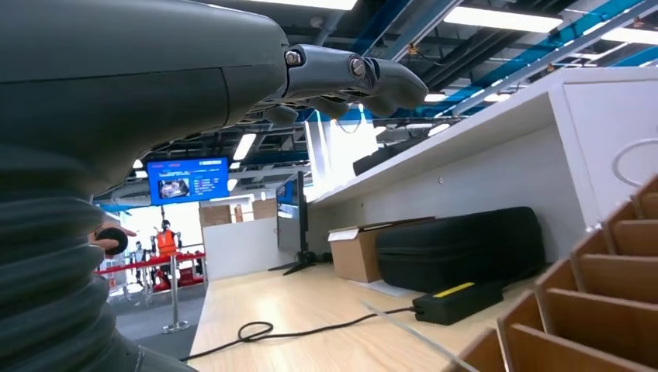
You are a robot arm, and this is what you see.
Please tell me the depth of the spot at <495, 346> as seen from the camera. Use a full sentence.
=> The range from the camera to the spot at <495, 346> is 14.2 centimeters.
